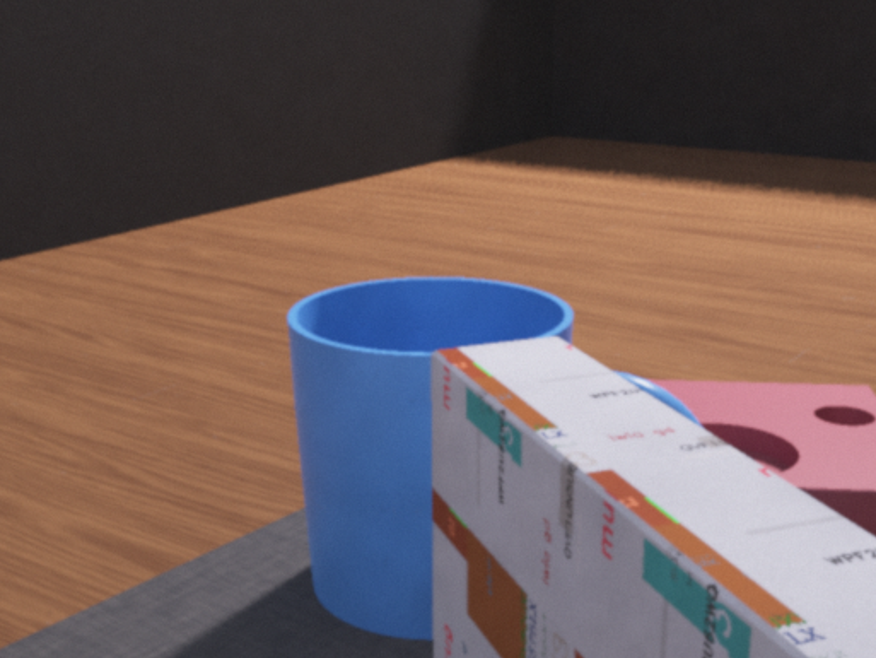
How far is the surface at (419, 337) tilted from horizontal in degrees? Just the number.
88
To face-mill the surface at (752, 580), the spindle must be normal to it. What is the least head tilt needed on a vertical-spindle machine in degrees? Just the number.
0
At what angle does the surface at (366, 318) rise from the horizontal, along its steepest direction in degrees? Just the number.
88
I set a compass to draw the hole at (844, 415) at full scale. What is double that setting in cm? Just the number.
1.9
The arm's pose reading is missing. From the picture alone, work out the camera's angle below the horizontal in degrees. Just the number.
17
